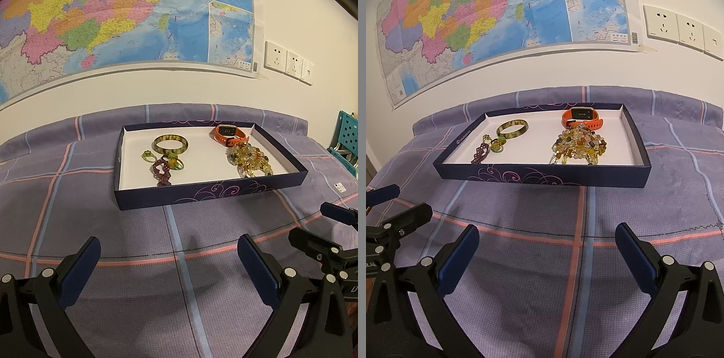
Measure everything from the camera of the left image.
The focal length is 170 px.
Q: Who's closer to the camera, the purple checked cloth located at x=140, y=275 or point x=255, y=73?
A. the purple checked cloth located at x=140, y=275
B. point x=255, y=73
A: A.
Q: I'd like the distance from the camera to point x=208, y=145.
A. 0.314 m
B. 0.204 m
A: A.
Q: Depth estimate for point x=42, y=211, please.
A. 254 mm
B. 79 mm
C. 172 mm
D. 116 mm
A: C.
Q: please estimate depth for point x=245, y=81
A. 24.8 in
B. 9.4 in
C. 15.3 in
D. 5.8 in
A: C.
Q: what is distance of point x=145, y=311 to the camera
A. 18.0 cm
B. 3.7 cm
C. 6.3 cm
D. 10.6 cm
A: D.
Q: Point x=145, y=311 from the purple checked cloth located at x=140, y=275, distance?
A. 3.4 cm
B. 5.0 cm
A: A.
